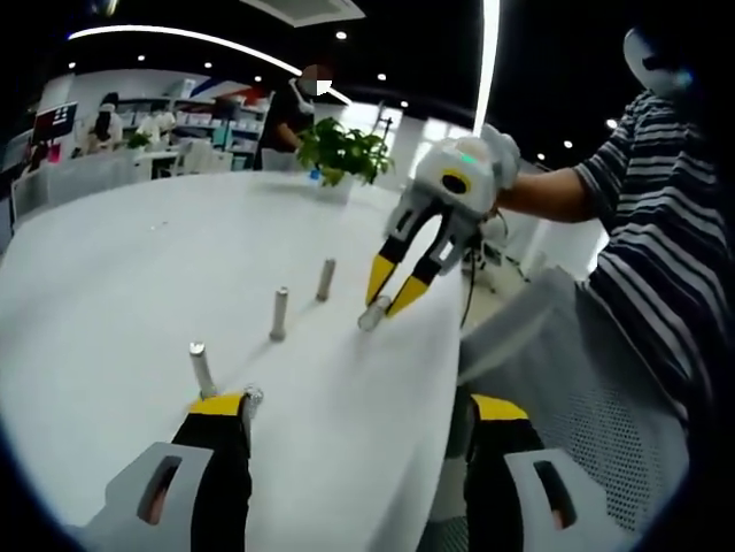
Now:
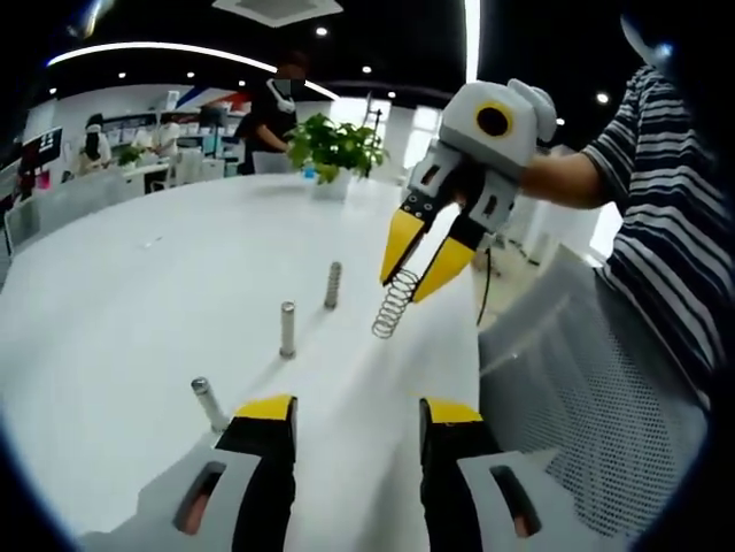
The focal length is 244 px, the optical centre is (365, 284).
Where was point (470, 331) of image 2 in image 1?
[452, 333]
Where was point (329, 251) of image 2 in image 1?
[326, 247]
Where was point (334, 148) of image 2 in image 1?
[341, 153]
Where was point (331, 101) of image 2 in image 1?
[344, 106]
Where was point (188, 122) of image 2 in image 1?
[201, 112]
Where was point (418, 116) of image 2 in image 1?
[428, 128]
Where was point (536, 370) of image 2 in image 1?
[513, 374]
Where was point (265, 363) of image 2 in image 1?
[256, 343]
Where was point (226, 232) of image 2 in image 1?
[230, 223]
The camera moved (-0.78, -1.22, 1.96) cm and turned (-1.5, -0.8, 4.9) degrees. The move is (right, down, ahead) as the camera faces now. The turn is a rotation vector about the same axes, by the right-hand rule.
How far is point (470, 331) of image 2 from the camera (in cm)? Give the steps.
Match in image 1: (452, 333)
Lens distortion: too large to triangulate
Depth by eye ≈ 30.6 cm
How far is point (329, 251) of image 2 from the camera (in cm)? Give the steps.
Match in image 1: (326, 247)
Lens distortion: small
Corrected for the turn = (326, 247) rotated by (1.5, 0.8, -4.9) degrees = (326, 244)
Shift in y = 244 - 251 = -7 px, too small to triangulate
Depth by eye ≈ 44.0 cm
